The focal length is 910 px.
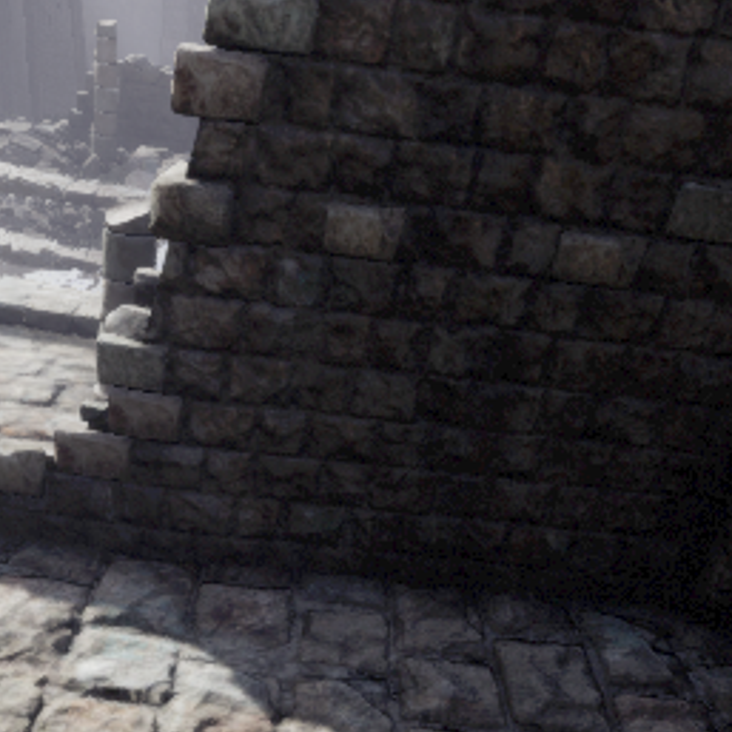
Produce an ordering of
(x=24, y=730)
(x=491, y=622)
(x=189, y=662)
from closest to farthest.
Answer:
(x=24, y=730) → (x=189, y=662) → (x=491, y=622)

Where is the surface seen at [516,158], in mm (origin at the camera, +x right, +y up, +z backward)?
(1044, 1366, -7004)

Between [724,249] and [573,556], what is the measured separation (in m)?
2.76

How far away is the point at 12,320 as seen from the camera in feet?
41.5

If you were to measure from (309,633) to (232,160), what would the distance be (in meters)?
3.60

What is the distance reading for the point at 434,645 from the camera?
722cm

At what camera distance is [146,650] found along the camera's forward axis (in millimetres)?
6626

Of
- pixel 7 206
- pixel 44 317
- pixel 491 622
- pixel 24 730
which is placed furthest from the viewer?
pixel 7 206

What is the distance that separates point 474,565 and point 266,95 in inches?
163

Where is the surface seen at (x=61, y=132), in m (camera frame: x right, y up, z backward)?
(-7.74, 5.58, -24.65)

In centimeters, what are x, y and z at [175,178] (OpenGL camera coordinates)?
(-138, 126, -697)

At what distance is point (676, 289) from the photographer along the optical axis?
24.0 ft

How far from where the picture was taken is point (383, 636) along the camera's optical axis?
724 cm

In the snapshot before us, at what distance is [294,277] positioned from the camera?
7.24m

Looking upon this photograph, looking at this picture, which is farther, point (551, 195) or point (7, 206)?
point (7, 206)

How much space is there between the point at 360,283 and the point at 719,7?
288 cm

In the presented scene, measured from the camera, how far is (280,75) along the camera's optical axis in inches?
269

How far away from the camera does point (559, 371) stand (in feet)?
24.8

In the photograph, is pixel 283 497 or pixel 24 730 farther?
pixel 283 497

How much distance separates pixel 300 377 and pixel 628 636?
11.8 ft

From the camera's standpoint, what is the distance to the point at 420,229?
23.5ft

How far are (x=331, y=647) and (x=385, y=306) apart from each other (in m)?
2.71

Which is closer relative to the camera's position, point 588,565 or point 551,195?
point 551,195
